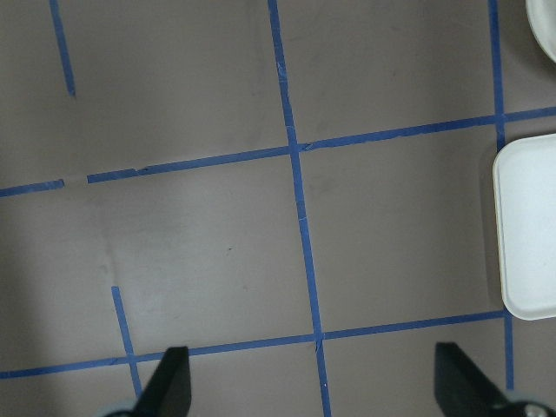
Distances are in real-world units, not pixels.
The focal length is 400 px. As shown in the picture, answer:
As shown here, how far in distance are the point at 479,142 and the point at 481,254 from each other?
13.4cm

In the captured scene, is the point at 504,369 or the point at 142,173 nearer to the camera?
the point at 142,173

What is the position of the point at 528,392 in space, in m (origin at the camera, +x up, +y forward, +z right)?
(-0.238, 0.520, 0.323)

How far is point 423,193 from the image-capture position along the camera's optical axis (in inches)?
18.76

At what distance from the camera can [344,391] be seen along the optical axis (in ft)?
1.73

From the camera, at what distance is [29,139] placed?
478 mm

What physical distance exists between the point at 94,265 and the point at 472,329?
0.48 metres

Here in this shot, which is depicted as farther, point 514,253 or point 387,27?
point 514,253

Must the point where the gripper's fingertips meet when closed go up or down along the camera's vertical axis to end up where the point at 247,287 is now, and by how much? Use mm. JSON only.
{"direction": "down", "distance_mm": 41}

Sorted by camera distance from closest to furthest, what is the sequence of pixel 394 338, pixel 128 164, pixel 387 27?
pixel 387 27
pixel 128 164
pixel 394 338

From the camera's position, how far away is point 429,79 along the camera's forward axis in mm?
453

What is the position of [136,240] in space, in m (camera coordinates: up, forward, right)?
(-0.039, 0.497, -0.176)

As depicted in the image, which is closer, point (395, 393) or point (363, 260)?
point (363, 260)

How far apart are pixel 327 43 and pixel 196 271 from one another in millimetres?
310

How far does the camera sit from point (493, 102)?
45.5 centimetres

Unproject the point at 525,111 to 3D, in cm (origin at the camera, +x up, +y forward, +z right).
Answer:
(11.0, 45.6, 27.8)

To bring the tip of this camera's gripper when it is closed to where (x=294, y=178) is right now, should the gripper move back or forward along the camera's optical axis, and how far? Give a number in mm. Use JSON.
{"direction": "forward", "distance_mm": 318}

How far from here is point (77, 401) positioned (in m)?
0.54

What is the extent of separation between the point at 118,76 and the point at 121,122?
0.05 meters

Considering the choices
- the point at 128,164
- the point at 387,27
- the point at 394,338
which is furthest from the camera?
the point at 394,338

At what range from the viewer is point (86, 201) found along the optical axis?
0.49 meters

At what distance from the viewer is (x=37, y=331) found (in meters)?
0.52

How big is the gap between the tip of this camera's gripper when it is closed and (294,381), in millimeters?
403

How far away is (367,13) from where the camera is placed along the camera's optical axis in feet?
1.45

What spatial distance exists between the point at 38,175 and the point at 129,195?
112 mm

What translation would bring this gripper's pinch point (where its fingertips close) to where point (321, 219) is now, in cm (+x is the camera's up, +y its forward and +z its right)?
(4.5, 32.6, 3.9)

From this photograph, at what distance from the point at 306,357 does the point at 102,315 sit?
0.27m
